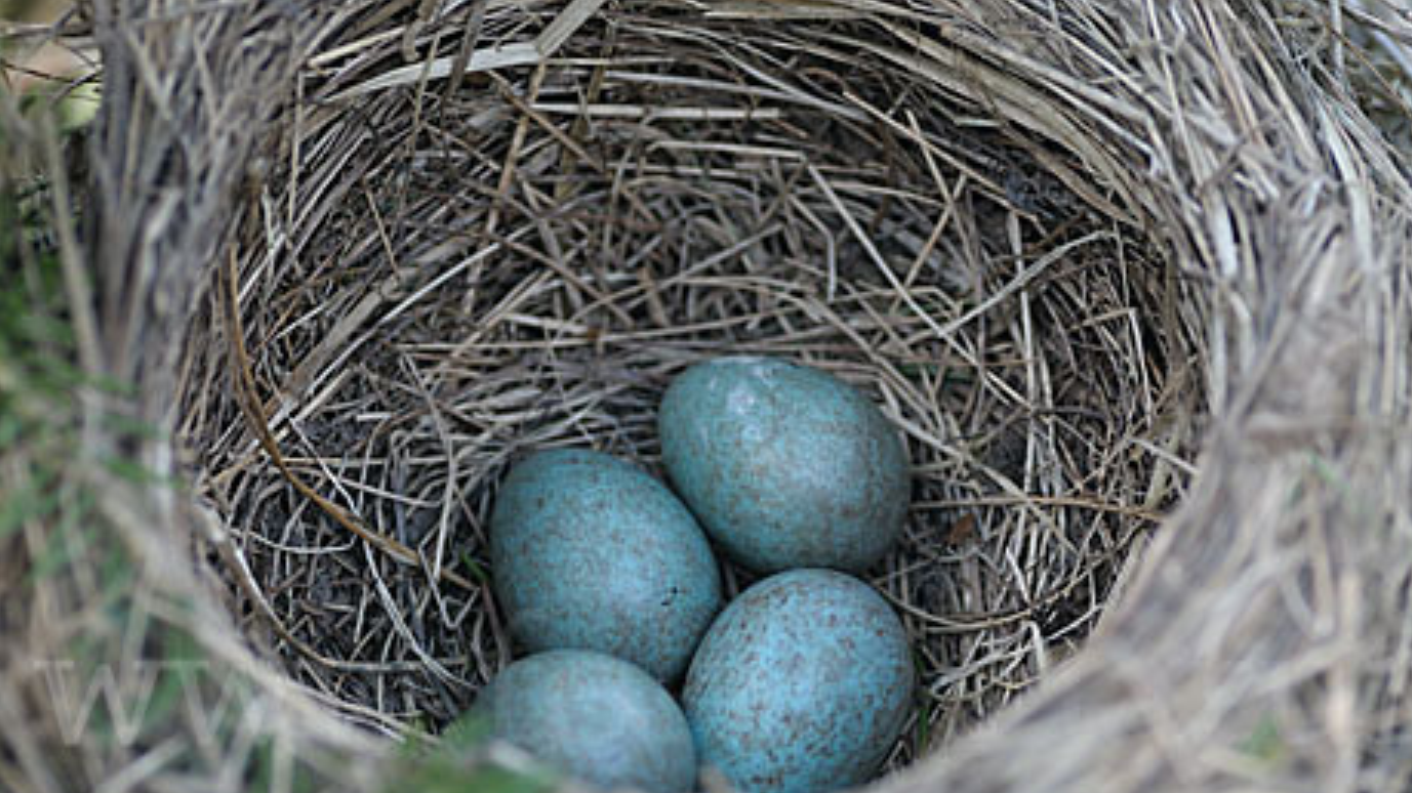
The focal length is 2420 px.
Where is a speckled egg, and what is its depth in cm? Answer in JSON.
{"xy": [785, 465], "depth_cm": 25.6}
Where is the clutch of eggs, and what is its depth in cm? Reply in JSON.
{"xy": [662, 594], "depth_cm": 25.3}
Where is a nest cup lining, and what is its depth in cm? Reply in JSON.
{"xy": [650, 278], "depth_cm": 27.0}
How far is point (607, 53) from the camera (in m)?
0.258
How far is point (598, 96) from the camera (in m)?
0.261
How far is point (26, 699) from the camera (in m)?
0.194
